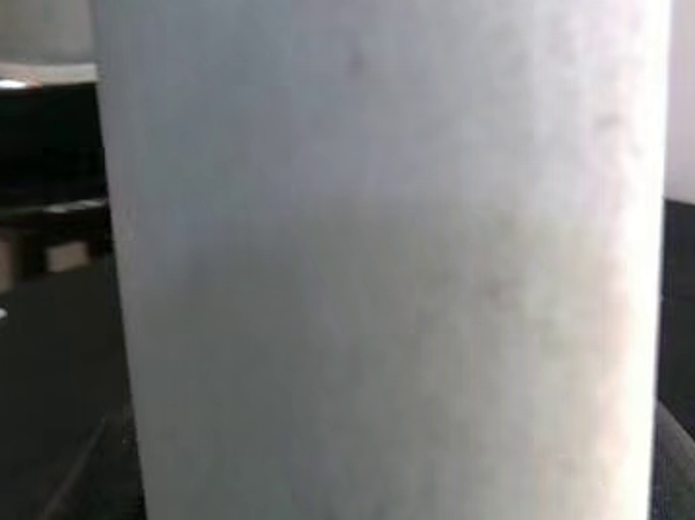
I need to know if the spot at pixel (x=121, y=175) is closer than 3 centimeters to the camera.
No
I need to know if the spot at pixel (x=144, y=387) is closer than 10 centimeters to the camera.
Yes
I need to know if the spot at pixel (x=470, y=476) is closer than 2 centimeters to the camera.
No
I need to know if the spot at pixel (x=296, y=185) is closer than 4 centimeters to the camera.
No
I need to know if the spot at pixel (x=274, y=437) is closer than 3 centimeters to the camera.
No
